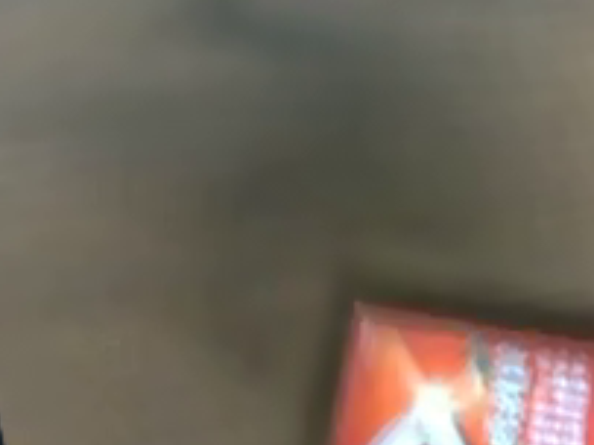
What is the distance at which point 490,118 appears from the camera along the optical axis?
1.083 ft

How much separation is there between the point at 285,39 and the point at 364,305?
0.350 feet

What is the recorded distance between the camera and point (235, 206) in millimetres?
334

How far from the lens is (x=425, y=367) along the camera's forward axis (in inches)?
10.59

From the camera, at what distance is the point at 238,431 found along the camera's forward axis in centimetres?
30.7

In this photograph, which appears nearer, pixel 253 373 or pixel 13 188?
pixel 253 373

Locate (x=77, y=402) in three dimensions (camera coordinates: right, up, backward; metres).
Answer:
(-0.067, -0.055, -0.319)

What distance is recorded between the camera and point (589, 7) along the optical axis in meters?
0.340

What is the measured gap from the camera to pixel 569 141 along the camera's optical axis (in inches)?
12.67

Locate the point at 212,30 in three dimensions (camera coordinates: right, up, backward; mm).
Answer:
(-31, 73, -361)

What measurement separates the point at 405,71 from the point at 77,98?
0.120 metres

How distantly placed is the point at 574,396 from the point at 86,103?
204 mm

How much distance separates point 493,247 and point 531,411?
69 mm

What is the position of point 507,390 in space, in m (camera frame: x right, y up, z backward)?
(0.058, -0.046, -0.262)

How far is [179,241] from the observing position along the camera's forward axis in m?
0.333

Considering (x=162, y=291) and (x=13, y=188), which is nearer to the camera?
(x=162, y=291)

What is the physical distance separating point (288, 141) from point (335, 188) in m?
0.025

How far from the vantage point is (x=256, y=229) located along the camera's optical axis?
329 mm

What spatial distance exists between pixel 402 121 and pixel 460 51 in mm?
36

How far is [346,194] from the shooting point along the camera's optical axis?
32.9 centimetres
